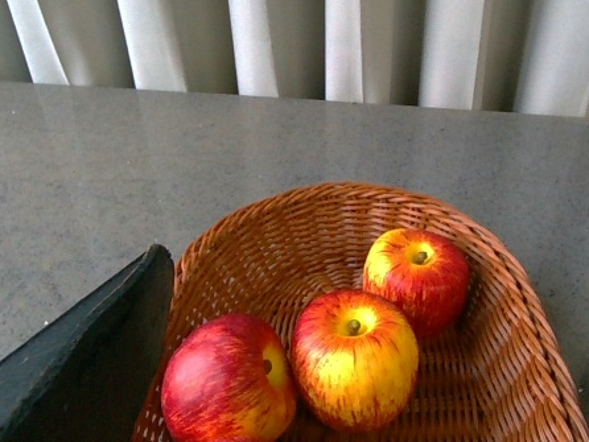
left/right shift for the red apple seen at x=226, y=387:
Left by 6.0 centimetres
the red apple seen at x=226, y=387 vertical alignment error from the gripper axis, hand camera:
Down by 15.3 centimetres
